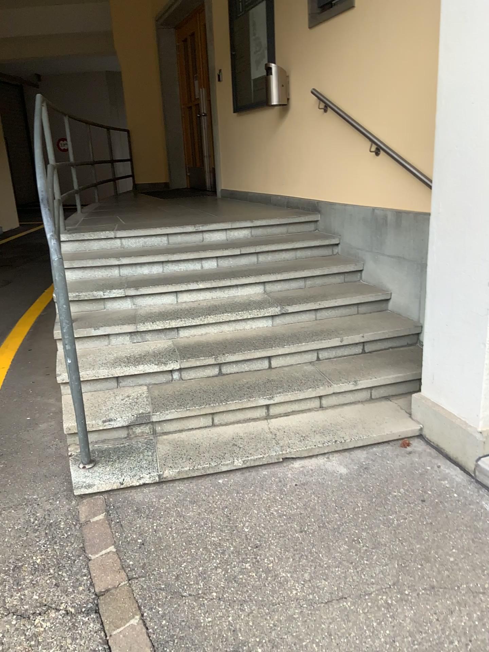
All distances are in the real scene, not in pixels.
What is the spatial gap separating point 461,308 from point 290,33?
3.24m

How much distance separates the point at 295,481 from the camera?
97.0 inches

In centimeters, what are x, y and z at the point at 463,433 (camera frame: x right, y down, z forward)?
(98, 51, 241)

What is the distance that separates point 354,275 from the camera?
12.8 feet

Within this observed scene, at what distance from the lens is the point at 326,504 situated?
2.31 meters

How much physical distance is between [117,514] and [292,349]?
4.66 feet

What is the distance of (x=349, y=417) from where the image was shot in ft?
9.34

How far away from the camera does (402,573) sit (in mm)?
1915

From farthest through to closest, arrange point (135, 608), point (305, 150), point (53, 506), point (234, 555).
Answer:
point (305, 150)
point (53, 506)
point (234, 555)
point (135, 608)

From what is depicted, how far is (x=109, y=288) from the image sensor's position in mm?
3580

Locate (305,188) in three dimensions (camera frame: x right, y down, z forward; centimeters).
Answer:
(53, -110, 457)

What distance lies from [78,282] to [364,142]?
2152 millimetres

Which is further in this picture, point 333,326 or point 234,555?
point 333,326

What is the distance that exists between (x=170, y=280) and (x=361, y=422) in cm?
162

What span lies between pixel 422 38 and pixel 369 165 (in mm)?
849

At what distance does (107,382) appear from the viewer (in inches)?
117

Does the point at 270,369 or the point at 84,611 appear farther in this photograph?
the point at 270,369

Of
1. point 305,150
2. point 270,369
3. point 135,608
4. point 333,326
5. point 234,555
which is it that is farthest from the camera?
point 305,150

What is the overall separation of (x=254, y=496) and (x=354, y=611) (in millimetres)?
700

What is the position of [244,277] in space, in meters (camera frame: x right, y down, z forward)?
(0.01, -0.29, 3.74)

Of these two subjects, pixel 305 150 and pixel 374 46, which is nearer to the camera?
pixel 374 46

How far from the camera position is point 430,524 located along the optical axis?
7.04 feet

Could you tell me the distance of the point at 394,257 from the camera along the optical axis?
3498 millimetres
